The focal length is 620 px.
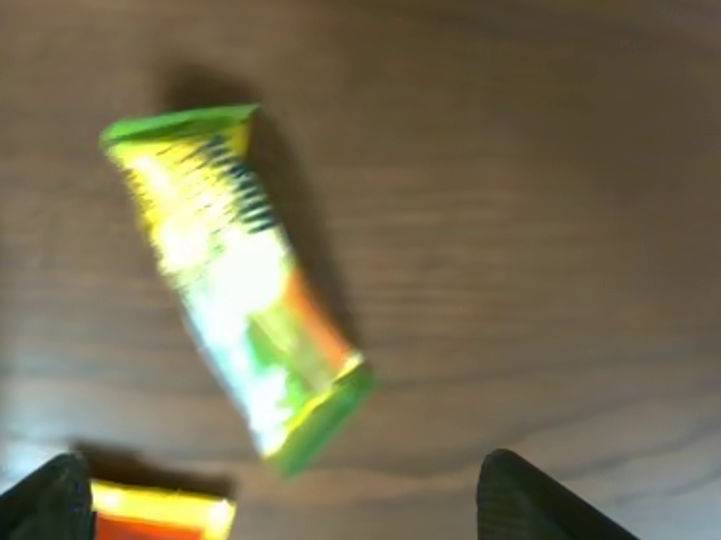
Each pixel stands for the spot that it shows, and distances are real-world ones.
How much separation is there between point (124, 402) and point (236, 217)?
0.087 meters

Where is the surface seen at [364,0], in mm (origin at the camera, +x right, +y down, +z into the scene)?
(1, -99, 230)

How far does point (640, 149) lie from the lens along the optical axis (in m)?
0.269

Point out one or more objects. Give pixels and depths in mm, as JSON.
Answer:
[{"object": "green packet", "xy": [236, 276], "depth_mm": 185}]

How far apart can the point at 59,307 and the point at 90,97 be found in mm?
74

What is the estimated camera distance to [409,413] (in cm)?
25.0

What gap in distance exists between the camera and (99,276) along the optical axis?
0.210 m

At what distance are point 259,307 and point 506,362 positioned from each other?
0.118m

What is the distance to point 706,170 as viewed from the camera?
279 mm

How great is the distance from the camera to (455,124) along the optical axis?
0.244 metres

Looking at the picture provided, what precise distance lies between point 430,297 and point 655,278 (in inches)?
3.94

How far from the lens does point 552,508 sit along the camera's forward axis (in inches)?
3.10

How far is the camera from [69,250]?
0.206 meters

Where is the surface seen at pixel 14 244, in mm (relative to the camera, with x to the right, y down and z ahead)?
(-120, -9, 201)

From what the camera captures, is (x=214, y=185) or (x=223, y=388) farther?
(x=223, y=388)

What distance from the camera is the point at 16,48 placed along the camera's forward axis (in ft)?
0.640

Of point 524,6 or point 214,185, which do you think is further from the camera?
point 524,6

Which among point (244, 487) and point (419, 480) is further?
point (419, 480)
